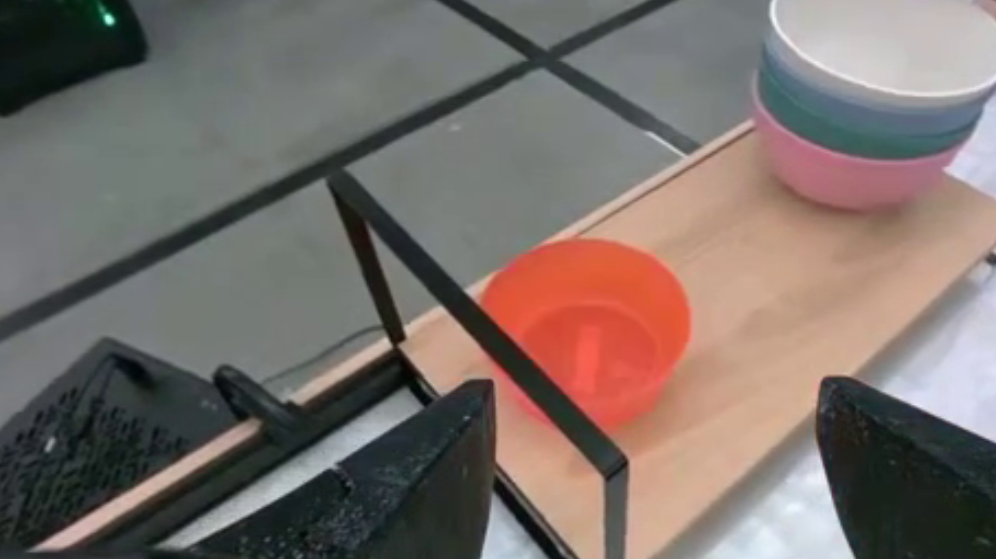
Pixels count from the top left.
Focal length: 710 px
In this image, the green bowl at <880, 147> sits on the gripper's right.
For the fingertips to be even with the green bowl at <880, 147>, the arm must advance 34.3 centimetres.
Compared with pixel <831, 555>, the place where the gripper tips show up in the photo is higher.
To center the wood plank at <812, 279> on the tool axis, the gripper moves 13.4 centimetres to the right and 10.1 centimetres down.
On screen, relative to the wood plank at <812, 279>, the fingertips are lower.
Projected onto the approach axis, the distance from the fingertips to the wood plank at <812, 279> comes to 34.9 centimetres.
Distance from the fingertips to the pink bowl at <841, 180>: 39.9 centimetres.
